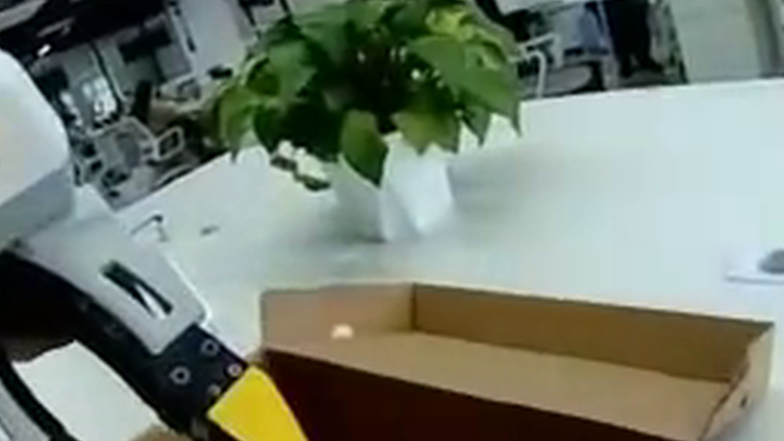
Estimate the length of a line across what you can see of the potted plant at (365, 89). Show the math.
Real size ≈ 23.6 cm
Opposite edges: (278, 25), (451, 152)
Apparent size = √((451 − 278)² + (152 − 25)²) = 215 px
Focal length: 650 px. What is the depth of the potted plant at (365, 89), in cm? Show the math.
Depth = focal length × real size ÷ apparent size = 650 × 23.6 ÷ 215 = 71.3 cm
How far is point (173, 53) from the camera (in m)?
5.58
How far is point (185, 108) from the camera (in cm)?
527.1
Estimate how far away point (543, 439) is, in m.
0.28
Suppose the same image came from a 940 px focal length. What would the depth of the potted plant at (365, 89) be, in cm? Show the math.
Depth = focal length × real size ÷ apparent size = 940 × 23.6 ÷ 215 = 103.2 cm
